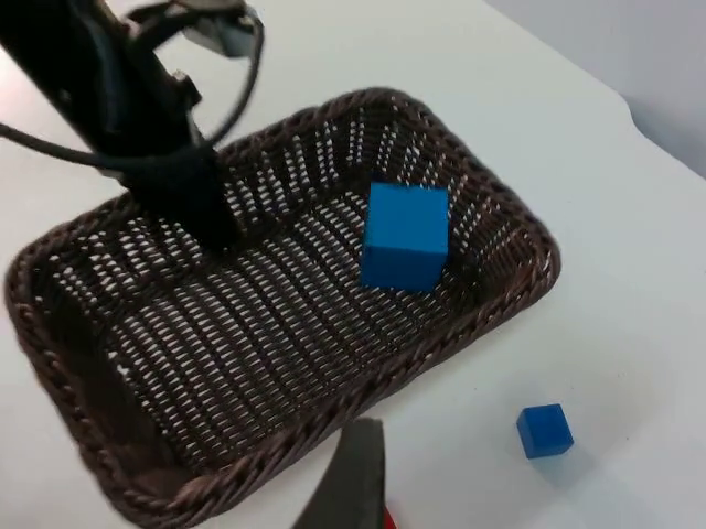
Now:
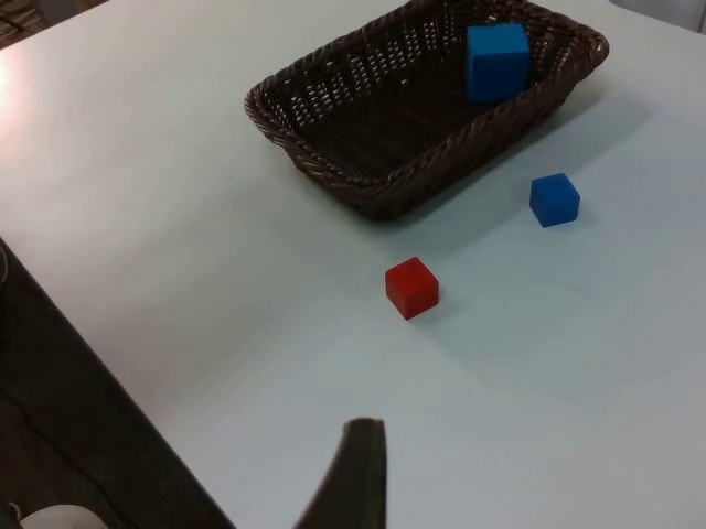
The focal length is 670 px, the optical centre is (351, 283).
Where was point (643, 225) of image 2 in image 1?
[634, 473]
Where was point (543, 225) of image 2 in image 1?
[529, 455]
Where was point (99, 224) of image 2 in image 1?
[27, 367]
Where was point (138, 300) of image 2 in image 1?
[62, 495]
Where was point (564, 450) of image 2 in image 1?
out of view
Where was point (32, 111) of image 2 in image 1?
out of view
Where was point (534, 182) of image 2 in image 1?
[524, 411]
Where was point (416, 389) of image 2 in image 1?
out of view
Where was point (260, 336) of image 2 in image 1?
out of view
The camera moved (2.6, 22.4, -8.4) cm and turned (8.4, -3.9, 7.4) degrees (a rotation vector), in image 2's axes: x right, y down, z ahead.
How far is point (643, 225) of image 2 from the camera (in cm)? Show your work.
In image 1: (634, 473)
Lens distortion: small
Corrected for the turn = (634, 473) rotated by (-8.4, 3.9, -7.4) degrees = (737, 547)
Parallax in y = 547 - 225 = 322 px
Pixels from centre = 547 - 283 = 264 px
Depth = (focal length * move down - pixels from centre * move ahead) / parallax = (670 * 22.4 - 264 * (-8.4)) / 322 = (15008 - (-2217.6)) / 322 = 17225.6 / 322 = 53.5 cm
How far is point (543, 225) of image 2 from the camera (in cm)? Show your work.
In image 1: (529, 455)
Lens distortion: small
Corrected for the turn = (529, 455) rotated by (-8.4, 3.9, -7.4) degrees = (618, 540)
Parallax in y = 540 - 225 = 315 px
Pixels from centre = 540 - 283 = 257 px
Depth = (focal length * move down - pixels from centre * move ahead) / parallax = (670 * 22.4 - 257 * (-8.4)) / 315 = (15008 - (-2158.8)) / 315 = 17166.8 / 315 = 54.5 cm
